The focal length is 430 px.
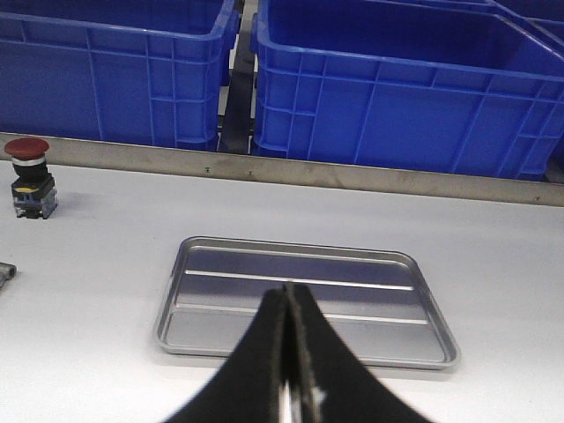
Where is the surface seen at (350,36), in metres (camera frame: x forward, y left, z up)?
(0.797, -0.130, 0.301)

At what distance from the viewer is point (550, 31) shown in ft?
2.47

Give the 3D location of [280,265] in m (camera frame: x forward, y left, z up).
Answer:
(0.425, -0.001, -0.063)

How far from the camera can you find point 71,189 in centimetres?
51.6

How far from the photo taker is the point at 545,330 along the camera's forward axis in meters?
0.39

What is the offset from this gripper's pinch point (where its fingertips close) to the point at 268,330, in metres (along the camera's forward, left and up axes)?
(-0.027, 0.005, 0.006)

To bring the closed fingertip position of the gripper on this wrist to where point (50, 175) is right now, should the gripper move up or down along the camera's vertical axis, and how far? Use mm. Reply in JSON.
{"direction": "up", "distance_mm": 59}

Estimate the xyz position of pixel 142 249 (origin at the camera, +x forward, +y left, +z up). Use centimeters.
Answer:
(42.9, 13.5, -4.8)

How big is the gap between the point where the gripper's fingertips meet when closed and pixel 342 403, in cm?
5.2

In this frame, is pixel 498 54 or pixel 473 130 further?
pixel 498 54

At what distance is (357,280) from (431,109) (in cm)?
25.0

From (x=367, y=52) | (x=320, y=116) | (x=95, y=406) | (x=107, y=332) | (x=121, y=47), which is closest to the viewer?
(x=95, y=406)

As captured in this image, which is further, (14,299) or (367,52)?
(367,52)

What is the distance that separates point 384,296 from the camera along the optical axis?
0.40 metres

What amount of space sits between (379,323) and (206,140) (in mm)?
328

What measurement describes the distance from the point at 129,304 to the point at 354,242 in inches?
9.54

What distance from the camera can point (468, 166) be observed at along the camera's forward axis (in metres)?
0.59

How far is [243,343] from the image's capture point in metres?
0.09

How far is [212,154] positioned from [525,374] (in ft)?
1.35

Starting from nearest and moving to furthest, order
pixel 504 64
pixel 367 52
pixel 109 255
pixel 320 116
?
pixel 109 255 → pixel 320 116 → pixel 504 64 → pixel 367 52

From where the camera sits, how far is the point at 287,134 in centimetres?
56.5

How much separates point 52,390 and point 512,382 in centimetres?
32.9

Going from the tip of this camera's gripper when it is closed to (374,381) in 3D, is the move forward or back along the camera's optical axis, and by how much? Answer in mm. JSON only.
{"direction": "back", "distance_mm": 44}

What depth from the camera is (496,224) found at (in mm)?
554

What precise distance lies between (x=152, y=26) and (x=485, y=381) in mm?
733

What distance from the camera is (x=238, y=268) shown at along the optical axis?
413 millimetres
